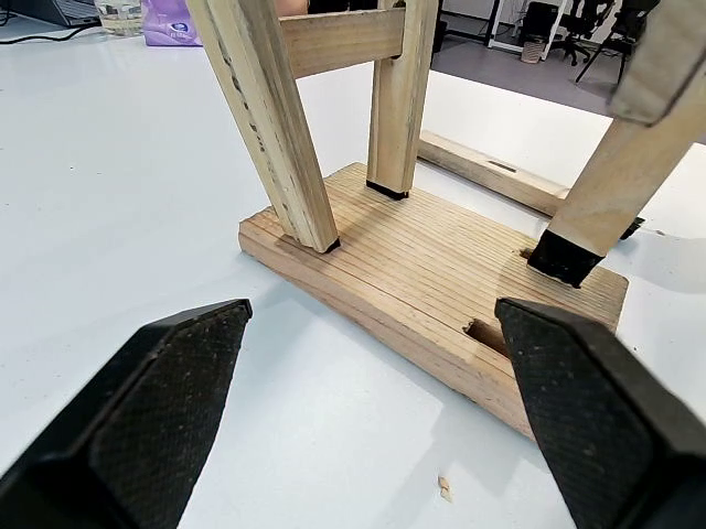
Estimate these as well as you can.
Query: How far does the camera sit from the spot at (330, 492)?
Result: 14.6 cm
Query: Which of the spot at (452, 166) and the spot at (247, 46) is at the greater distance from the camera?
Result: the spot at (452, 166)
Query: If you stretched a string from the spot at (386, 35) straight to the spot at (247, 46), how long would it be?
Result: 10.6 cm
